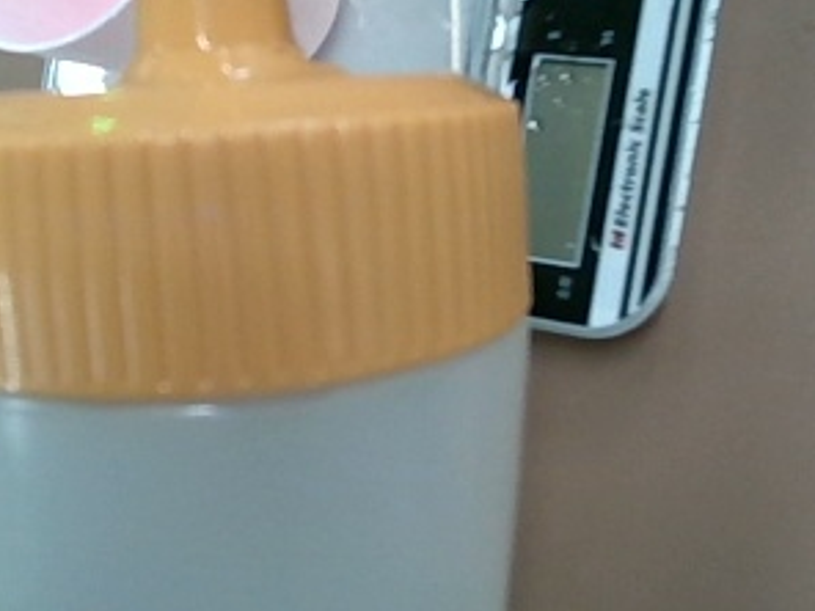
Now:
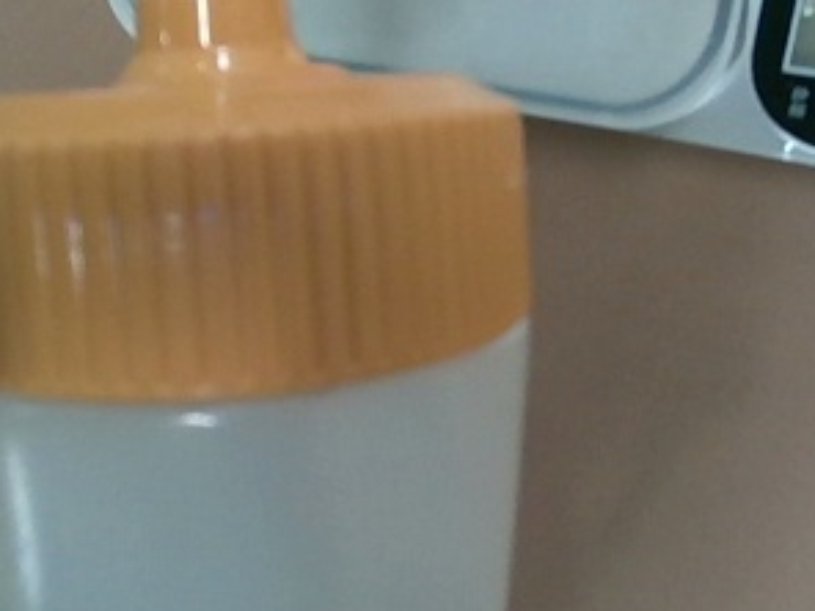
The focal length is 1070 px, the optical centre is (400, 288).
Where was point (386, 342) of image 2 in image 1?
moved
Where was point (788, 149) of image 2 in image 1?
hidden
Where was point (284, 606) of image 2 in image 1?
moved
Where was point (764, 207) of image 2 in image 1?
hidden
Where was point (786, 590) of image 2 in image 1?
out of view
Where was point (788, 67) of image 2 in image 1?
hidden
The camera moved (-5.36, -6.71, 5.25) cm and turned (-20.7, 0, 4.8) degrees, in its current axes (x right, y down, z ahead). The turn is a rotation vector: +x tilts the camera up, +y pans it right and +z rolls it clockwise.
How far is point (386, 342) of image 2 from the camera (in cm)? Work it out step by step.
Same point in image 1: it moved, so can't triangulate
Depth by eye ≈ 7.3 cm
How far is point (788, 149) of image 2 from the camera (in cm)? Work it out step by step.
Same point in image 1: hidden, so can't triangulate
Depth by eye ≈ 21.4 cm
